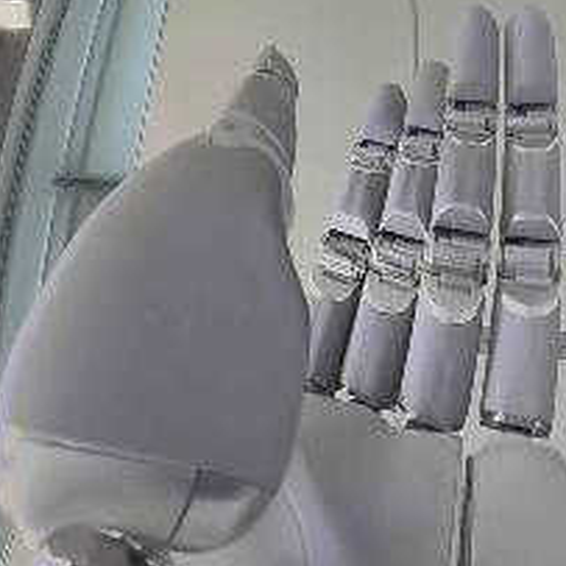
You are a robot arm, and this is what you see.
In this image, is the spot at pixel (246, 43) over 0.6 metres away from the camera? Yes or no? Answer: Yes.
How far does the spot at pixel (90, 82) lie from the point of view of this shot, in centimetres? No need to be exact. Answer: 161 centimetres.
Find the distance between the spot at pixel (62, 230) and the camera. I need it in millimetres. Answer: 1665 millimetres.
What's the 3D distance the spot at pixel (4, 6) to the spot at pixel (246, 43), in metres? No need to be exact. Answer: 0.91 metres.
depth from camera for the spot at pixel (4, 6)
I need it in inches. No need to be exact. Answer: 38 inches.
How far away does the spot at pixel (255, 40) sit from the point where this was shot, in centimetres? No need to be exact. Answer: 102 centimetres.
